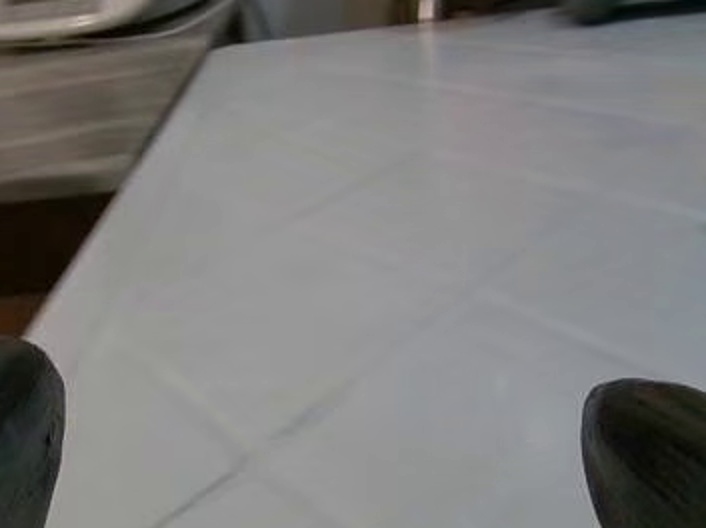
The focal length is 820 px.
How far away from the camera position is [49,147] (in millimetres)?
518

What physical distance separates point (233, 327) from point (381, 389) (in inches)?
2.66

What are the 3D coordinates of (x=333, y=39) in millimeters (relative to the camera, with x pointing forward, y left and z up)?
(752, 22, 203)

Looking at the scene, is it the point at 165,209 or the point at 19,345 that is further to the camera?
the point at 165,209

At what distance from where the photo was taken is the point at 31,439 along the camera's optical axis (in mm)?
83

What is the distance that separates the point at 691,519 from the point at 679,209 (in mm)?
290

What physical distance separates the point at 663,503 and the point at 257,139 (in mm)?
430

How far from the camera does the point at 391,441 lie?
0.725ft

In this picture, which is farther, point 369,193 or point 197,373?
point 369,193

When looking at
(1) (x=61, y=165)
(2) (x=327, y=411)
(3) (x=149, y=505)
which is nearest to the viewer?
(3) (x=149, y=505)

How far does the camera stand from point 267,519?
19.5 cm

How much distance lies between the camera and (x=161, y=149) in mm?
492

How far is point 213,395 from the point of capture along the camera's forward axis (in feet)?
0.81

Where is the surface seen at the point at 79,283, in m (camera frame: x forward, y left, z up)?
(0.329, 0.116, -0.008)

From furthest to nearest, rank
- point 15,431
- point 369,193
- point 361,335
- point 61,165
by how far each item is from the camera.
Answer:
point 61,165, point 369,193, point 361,335, point 15,431

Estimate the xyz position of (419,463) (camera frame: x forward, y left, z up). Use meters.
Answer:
(0.212, -0.017, -0.053)

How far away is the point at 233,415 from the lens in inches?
9.28

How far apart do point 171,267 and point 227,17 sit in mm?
632

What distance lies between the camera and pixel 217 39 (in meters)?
0.82

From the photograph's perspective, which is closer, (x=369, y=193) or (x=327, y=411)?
(x=327, y=411)

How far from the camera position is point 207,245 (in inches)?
13.97

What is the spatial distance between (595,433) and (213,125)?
45.8 cm

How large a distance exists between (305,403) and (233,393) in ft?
0.08
